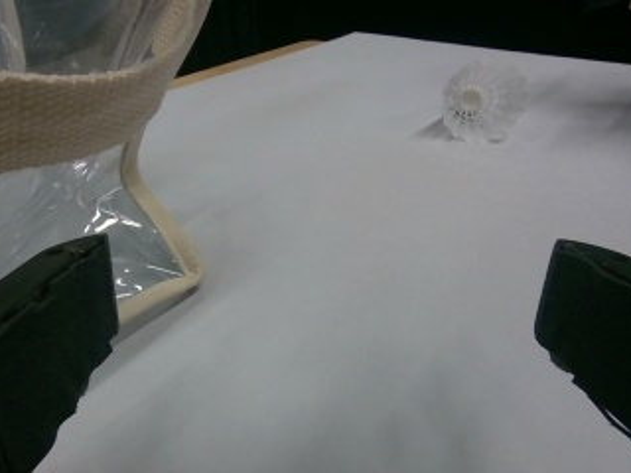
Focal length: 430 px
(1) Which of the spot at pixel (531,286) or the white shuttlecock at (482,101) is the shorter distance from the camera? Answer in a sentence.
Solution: The spot at pixel (531,286) is nearer.
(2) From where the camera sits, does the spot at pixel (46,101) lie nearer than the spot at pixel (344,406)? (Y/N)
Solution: Y
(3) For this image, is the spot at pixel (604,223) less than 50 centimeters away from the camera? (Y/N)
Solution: Y
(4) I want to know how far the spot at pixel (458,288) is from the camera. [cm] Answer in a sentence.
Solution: The spot at pixel (458,288) sits about 22 centimeters away.
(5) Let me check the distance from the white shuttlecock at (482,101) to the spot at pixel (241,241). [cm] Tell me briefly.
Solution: Close to 23 centimeters.
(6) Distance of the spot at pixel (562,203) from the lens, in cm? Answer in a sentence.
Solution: The spot at pixel (562,203) sits about 28 centimeters away.
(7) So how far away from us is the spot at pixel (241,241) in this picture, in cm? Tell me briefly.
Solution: Estimated at 25 centimeters.
